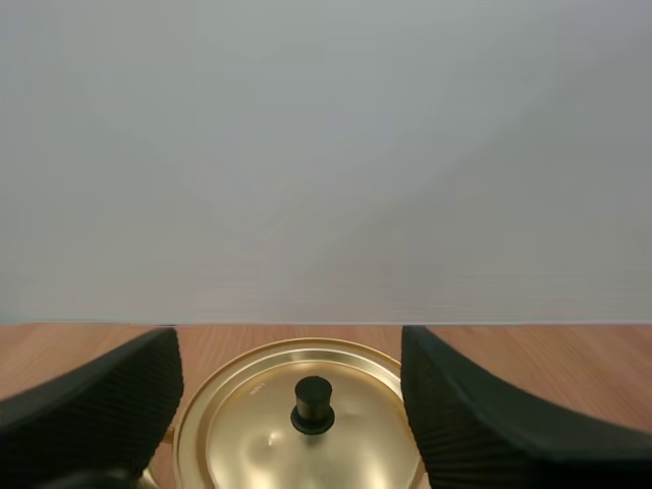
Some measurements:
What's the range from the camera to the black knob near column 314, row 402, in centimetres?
About 22.8 cm.
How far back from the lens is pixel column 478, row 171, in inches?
About 15.9 in.
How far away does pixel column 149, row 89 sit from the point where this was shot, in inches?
About 13.9 in.
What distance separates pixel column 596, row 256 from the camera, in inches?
About 17.7 in.
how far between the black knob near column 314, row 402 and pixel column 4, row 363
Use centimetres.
About 34.9 cm.
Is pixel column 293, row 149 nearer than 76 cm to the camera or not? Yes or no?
Yes.
